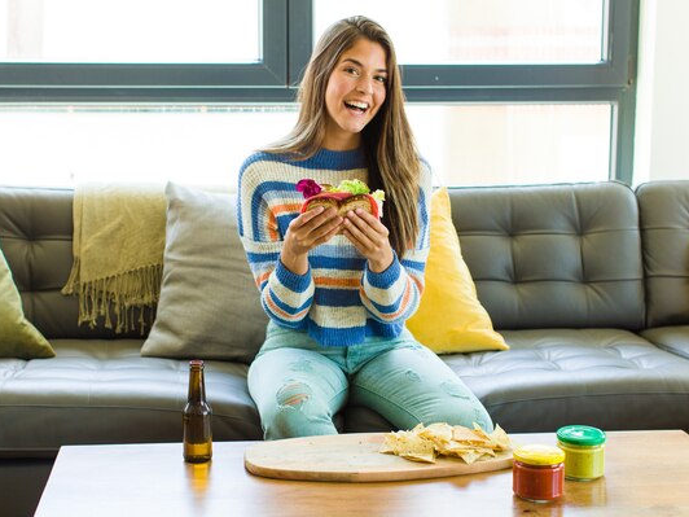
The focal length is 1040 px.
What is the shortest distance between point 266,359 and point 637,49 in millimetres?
1945

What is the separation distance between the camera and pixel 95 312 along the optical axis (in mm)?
2855

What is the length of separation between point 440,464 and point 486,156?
6.56 ft

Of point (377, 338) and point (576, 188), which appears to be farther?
point (576, 188)

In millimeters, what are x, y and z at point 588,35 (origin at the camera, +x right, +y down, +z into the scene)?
(831, -758, 3516)

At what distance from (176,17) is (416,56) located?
0.79 m

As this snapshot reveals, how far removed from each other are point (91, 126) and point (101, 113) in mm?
54

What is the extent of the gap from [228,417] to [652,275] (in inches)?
57.2

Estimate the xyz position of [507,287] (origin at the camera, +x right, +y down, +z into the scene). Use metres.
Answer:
(0.48, 0.08, 3.03)

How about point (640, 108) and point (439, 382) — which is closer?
point (439, 382)

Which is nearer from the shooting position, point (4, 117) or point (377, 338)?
point (377, 338)

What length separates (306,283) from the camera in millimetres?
2263

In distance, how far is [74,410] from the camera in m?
2.26

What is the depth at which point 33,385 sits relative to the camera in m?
2.32

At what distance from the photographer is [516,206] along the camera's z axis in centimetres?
309

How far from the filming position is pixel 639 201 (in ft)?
10.4

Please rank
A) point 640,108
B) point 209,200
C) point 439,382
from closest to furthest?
point 439,382 → point 209,200 → point 640,108

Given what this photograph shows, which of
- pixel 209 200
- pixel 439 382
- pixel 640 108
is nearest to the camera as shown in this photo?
pixel 439 382

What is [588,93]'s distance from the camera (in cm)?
352

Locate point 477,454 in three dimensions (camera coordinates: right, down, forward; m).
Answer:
(0.22, 0.33, 1.75)

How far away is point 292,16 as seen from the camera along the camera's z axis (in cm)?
332

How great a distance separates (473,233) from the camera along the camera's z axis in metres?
3.06

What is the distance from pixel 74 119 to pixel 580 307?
5.61 feet
